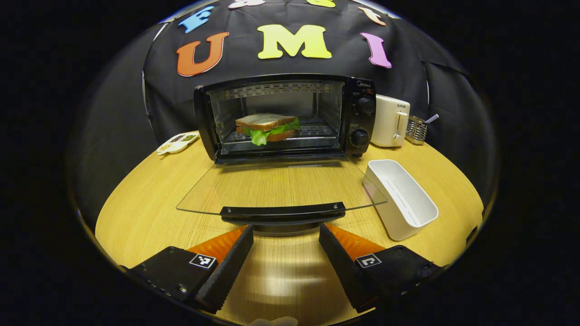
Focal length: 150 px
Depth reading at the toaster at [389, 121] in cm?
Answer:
28
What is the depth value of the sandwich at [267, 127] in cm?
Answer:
25
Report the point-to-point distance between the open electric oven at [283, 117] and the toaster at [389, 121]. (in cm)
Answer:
26
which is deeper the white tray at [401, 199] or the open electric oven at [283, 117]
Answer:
open electric oven
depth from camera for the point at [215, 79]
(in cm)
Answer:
48
